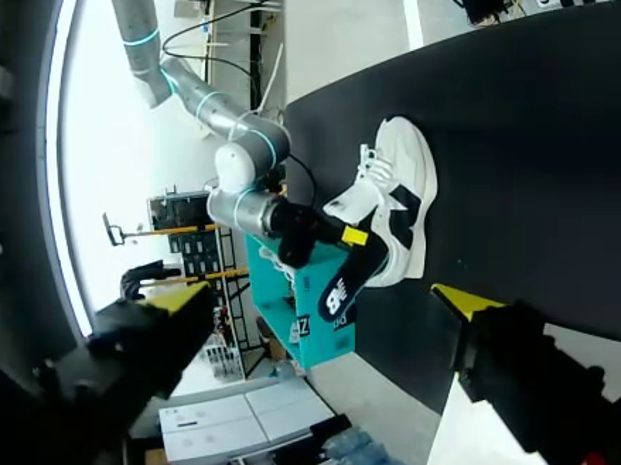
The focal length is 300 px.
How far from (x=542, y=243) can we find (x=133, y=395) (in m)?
0.41

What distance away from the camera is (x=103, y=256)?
9.125ft

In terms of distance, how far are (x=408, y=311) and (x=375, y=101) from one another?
1.391 ft

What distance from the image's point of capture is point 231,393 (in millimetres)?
3100

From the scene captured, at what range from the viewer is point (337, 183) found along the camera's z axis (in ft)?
2.34

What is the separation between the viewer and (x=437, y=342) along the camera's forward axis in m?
0.50

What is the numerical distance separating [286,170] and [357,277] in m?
0.59

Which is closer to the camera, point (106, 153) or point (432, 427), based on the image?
point (432, 427)

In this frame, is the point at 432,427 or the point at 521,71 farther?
the point at 432,427

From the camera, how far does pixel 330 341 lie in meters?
0.72

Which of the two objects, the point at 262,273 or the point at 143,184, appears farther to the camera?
the point at 143,184

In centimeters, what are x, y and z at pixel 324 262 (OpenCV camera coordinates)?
(3.1, 6.7, 66.7)

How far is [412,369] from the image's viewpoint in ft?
1.87

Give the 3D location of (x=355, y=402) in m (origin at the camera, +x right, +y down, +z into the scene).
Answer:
(0.400, 1.597, 2.428)

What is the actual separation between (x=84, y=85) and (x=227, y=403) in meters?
3.90

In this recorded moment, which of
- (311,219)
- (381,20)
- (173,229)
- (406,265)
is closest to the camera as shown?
(406,265)

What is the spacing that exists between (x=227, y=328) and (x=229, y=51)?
3.28 m

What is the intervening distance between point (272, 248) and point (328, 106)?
15.24 inches

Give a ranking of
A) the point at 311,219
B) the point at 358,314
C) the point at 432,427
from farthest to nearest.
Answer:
the point at 432,427 → the point at 358,314 → the point at 311,219

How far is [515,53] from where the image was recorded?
262mm

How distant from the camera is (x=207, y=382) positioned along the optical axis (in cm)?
320.0

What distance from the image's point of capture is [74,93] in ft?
7.34

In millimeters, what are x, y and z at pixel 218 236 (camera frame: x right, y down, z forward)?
(-934, 60, 2945)
